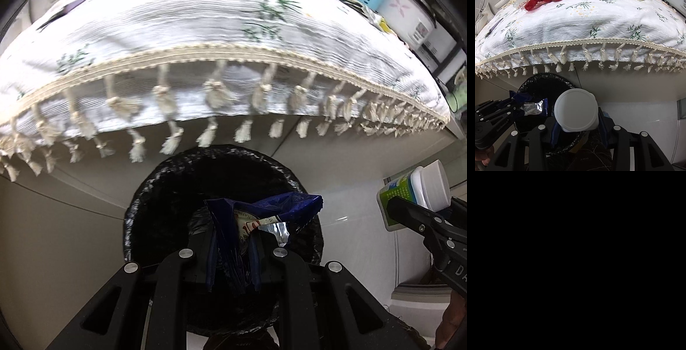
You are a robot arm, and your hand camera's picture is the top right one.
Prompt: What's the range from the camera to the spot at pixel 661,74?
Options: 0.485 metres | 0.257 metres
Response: 0.257 metres

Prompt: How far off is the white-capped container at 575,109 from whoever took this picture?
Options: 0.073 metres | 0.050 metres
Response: 0.073 metres

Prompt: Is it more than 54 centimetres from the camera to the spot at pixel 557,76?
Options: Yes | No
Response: No

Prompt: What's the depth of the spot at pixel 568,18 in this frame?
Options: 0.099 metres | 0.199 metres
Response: 0.099 metres

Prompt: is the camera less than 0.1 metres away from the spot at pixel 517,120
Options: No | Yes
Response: No

